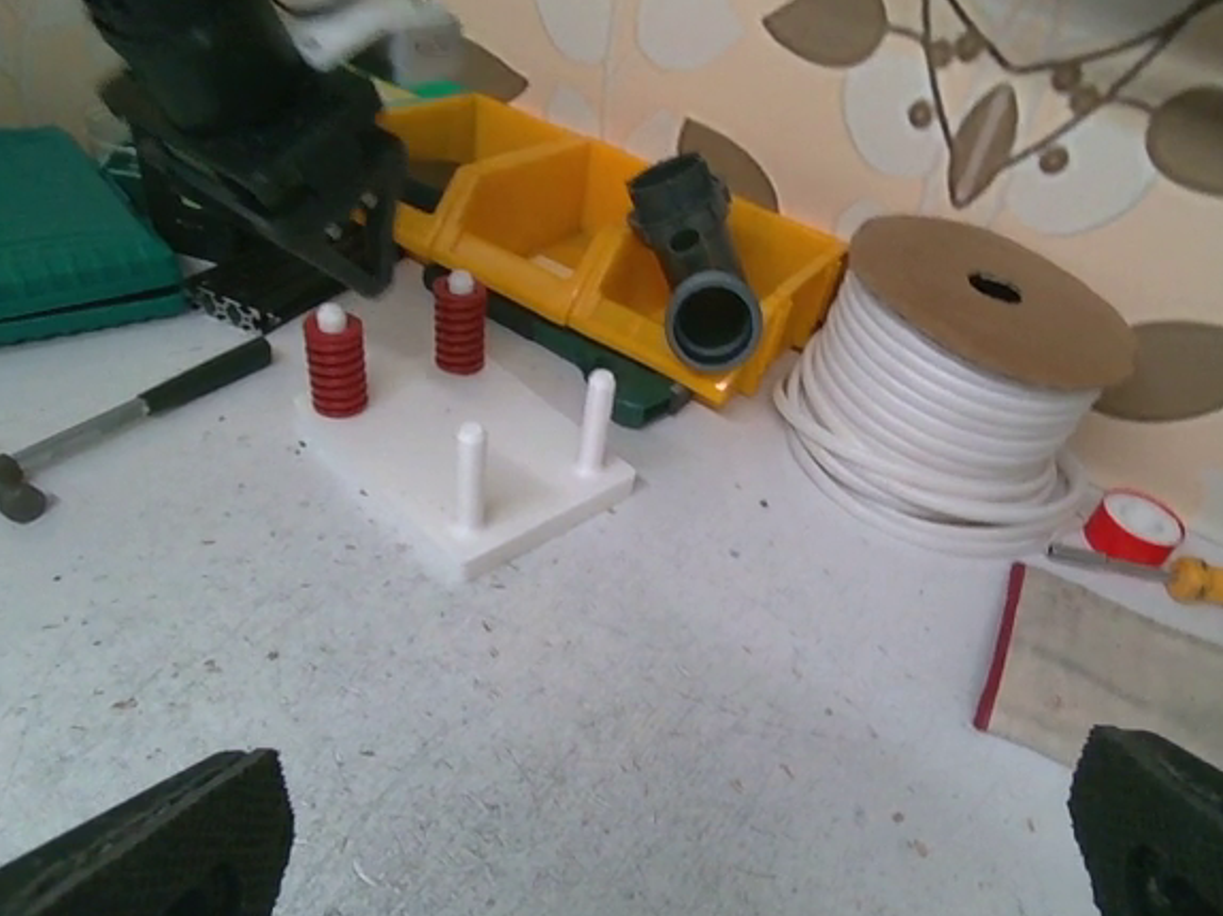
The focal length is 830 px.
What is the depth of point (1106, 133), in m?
0.482
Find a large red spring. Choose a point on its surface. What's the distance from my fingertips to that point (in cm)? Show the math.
Where the fingertips would meet: pixel (666, 780), depth: about 9.6 cm
Large red spring: pixel (335, 339), depth: about 41.6 cm
Ahead = object depth - fingertip depth = 41.6 - 9.6 = 32.0 cm
Right of the fingertips: about -16.4 cm
Down from the fingertips: about -11.1 cm
Straight-line distance = sqrt(ahead^2 + right^2 + down^2) = sqrt(32.0^2 + (-16.4)^2 + (-11.1)^2) = 37.6 cm
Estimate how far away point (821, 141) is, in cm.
56.9
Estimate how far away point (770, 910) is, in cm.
30.1
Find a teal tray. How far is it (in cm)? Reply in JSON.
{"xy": [71, 258], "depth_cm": 45.4}
